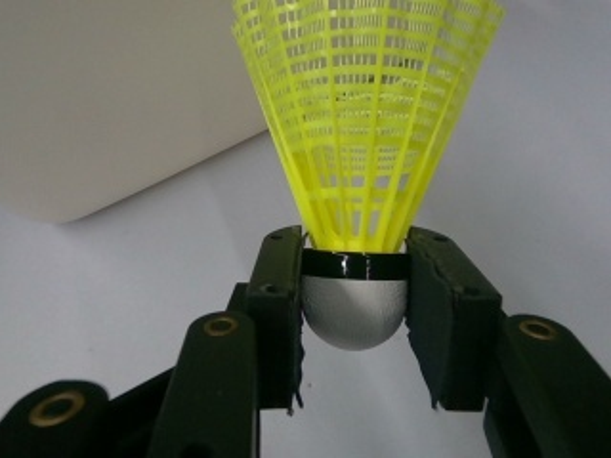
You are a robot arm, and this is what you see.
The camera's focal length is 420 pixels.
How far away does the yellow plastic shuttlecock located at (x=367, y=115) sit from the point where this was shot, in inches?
3 in

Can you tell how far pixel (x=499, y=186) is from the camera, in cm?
19 cm

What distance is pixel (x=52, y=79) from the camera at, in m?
0.14 m

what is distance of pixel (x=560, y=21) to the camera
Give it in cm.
22 cm

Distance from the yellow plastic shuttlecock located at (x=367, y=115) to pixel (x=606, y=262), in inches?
6 in

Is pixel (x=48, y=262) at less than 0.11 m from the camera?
No

